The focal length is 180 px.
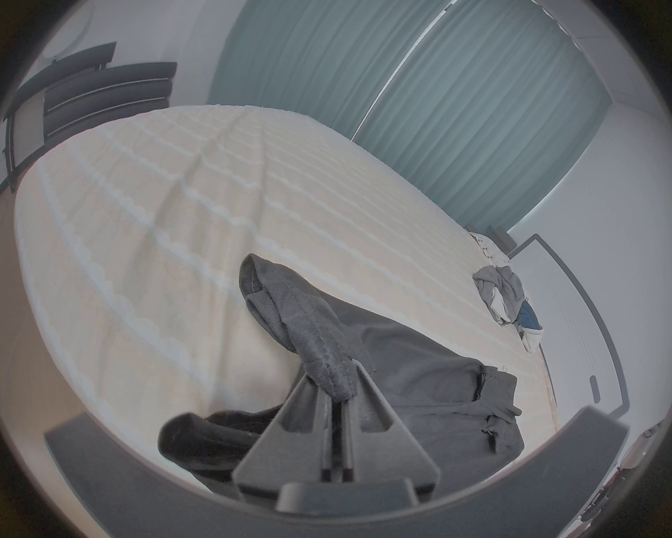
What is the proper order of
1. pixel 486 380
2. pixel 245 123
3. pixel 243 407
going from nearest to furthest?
1. pixel 243 407
2. pixel 486 380
3. pixel 245 123

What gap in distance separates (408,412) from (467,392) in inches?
5.63

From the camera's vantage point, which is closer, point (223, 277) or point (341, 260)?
point (223, 277)

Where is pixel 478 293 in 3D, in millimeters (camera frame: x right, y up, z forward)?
(479, -80, 510)

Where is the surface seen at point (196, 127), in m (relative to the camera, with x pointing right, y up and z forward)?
(-0.310, 0.318, 0.277)

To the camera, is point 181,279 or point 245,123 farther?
point 245,123

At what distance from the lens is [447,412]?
17.0 centimetres

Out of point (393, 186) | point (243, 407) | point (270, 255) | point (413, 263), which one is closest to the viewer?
point (243, 407)

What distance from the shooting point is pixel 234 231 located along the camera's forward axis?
7.47 inches

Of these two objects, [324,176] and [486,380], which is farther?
[324,176]

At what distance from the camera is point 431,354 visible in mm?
209

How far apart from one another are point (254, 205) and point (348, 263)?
15.5cm

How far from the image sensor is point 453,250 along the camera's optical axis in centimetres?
62.3

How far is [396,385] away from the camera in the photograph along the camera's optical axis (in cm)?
16.5

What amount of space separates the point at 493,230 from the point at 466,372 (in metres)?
1.915

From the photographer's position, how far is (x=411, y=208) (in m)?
0.656

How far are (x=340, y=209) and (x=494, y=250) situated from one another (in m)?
1.314

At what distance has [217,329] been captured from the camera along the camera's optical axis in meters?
0.127

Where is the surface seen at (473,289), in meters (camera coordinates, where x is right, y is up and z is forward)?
(0.449, -0.066, 0.500)

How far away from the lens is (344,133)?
1.298m

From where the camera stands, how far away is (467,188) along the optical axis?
1.296 meters

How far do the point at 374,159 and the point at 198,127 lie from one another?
954 millimetres

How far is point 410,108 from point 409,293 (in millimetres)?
1539
